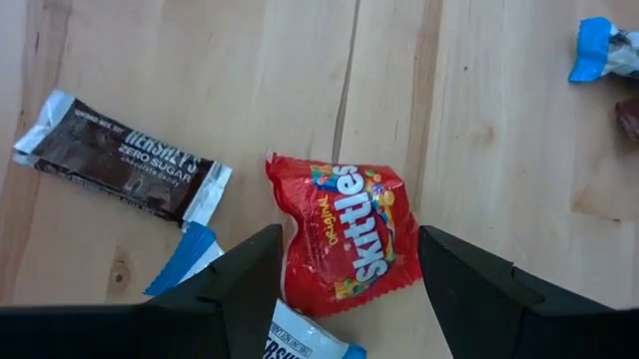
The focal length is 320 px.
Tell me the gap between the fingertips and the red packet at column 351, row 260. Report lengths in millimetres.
22
